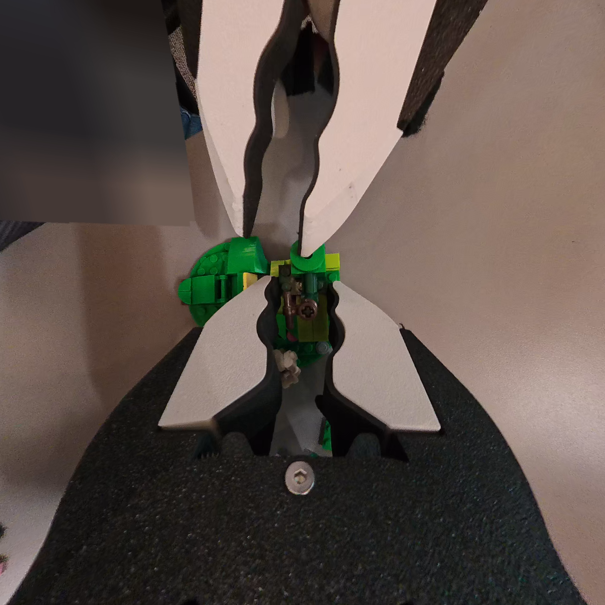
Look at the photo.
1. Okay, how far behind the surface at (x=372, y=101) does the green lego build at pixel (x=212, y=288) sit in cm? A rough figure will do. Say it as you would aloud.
Seven centimetres.
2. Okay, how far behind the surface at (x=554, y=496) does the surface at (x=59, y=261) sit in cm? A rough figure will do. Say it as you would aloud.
Five centimetres.
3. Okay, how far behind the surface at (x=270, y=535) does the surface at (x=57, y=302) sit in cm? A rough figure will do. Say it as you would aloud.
Fourteen centimetres.
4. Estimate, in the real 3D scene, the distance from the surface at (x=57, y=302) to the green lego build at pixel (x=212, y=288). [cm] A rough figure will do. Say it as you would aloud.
Thirteen centimetres.
